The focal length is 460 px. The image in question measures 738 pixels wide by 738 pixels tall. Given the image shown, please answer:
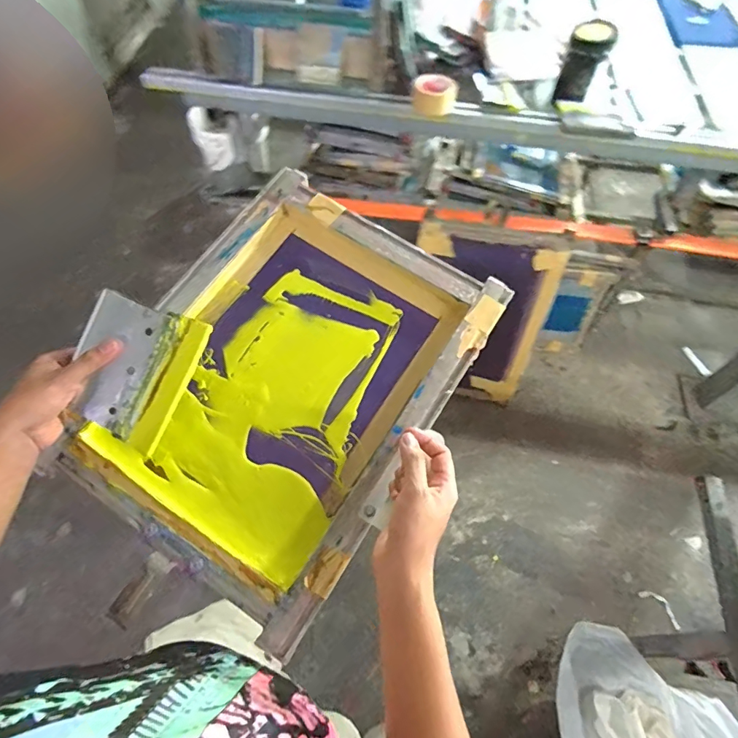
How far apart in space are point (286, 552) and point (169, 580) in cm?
106.8

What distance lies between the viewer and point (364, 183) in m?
1.885

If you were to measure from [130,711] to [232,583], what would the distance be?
0.173 meters

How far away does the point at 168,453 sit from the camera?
55.5 centimetres

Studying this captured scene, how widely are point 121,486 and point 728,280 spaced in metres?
2.448

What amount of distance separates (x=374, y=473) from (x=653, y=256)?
2131 mm

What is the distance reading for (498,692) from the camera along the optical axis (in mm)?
1259

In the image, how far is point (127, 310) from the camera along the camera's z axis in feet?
1.662

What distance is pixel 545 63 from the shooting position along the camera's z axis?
1306 mm

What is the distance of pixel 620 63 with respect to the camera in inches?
54.96

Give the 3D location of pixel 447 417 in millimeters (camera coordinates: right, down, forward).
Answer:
(284, 176, 1667)

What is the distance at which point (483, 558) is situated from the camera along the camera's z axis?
4.687ft

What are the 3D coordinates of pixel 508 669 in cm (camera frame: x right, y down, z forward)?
(39.6, 85.1, 130.6)

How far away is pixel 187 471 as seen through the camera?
0.552 metres

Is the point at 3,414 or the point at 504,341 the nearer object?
the point at 3,414

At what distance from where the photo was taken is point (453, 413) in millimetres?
1675

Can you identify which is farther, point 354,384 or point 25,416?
point 354,384

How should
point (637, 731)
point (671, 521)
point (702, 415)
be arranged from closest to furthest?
point (637, 731) < point (671, 521) < point (702, 415)

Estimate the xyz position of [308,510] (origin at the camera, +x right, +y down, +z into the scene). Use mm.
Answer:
(-70, 162, 528)

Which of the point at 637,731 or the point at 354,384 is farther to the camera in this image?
the point at 637,731

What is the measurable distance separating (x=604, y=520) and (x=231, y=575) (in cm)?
141.9

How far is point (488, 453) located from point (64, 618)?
145.6cm

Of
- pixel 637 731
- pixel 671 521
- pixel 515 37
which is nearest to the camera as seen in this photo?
pixel 637 731
